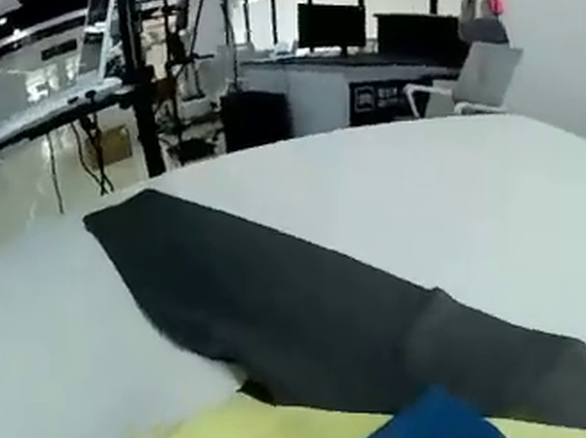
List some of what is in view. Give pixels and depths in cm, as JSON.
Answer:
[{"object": "grey sleeve", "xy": [287, 316], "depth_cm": 19.9}]

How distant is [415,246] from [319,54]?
270.1 cm

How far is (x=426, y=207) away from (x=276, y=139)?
2215 millimetres

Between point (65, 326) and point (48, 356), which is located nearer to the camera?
point (48, 356)

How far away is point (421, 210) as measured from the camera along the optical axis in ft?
1.016

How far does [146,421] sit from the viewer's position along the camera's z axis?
14.7 centimetres

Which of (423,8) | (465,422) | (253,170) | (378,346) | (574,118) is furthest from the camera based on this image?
(423,8)

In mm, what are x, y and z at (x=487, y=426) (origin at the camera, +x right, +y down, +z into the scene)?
(79, 81, 121)

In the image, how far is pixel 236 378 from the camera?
0.167 metres

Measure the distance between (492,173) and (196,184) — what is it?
0.335 metres

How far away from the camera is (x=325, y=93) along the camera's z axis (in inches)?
81.41

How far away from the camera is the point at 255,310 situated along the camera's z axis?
0.205 meters

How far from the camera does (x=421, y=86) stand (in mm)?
2006

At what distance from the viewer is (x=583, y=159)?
0.496 meters

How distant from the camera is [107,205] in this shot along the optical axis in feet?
1.270

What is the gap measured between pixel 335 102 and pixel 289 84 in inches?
17.10

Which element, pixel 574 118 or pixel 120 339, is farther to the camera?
pixel 574 118

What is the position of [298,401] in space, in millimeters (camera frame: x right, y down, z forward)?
(1, 77, 146)
